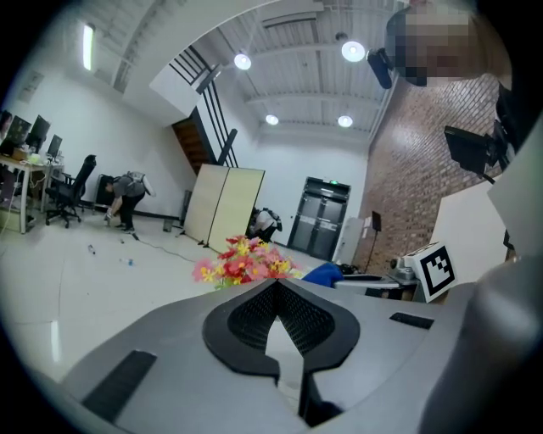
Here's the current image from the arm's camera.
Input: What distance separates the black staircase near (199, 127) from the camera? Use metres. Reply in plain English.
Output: The z-distance from the camera to the black staircase near (199, 127) is 2.56 m.
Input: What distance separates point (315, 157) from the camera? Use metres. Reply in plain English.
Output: The z-distance from the camera to point (315, 157) is 5.34 m.
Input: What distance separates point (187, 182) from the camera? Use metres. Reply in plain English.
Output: The z-distance from the camera to point (187, 182) is 3.81 m.
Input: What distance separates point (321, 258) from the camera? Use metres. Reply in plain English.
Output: The z-distance from the camera to point (321, 258) is 4.96 m.
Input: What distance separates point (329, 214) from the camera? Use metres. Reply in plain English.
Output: The z-distance from the camera to point (329, 214) is 5.08 m.
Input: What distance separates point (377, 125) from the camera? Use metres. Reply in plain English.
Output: The z-distance from the camera to point (377, 125) is 3.54 m.
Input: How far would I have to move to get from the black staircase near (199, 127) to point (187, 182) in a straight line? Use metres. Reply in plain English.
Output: Measured point to point, the black staircase near (199, 127) and point (187, 182) are 1.99 m apart.
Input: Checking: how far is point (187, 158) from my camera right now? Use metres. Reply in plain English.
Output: From where the picture was taken, point (187, 158) is about 3.53 m away.
